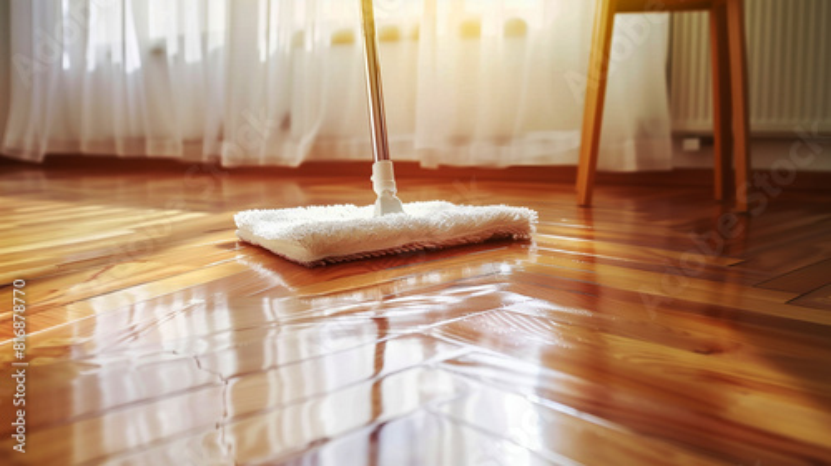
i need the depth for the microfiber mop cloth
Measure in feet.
5.0 feet
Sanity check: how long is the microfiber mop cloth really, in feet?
1.3 feet
